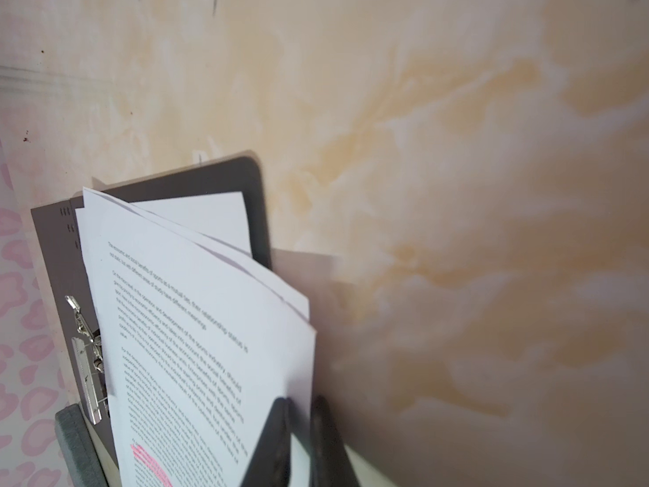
What's the depth of pixel (498, 468) in this frame? Give it in mm. Number only. -> 66
What's the 3D distance pixel (498, 468) to pixel (404, 104)? Give it in mm. Number only. -> 74
Looking at this photo, what's the depth of pixel (416, 412)? Give it in mm. Number only. -> 76
